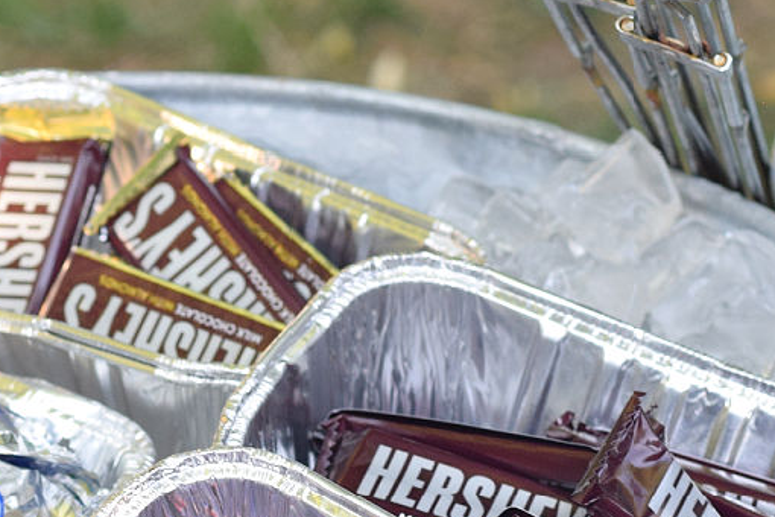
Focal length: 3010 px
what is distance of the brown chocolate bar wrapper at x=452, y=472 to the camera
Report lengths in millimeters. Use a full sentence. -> The brown chocolate bar wrapper at x=452, y=472 lies at roughly 786 mm from the camera.
